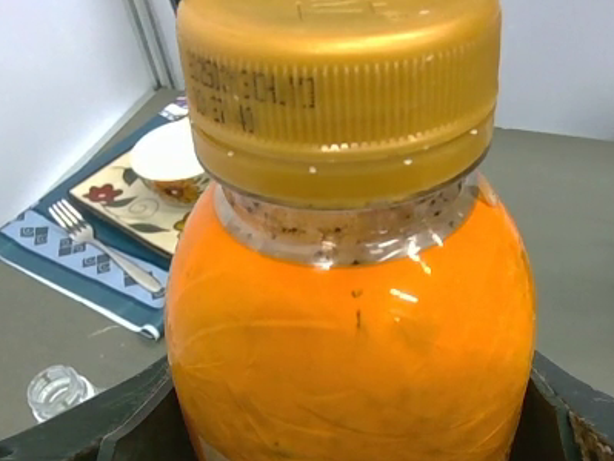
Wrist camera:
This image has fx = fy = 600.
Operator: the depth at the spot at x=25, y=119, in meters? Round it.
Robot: 0.79 m
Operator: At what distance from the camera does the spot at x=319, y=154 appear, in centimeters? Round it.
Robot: 6 cm
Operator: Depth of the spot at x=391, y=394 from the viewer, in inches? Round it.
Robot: 3 in
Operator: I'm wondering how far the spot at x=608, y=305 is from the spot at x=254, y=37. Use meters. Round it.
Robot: 0.58 m
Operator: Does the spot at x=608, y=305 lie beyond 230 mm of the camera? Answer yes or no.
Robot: yes
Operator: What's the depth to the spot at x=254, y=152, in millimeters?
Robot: 66 mm
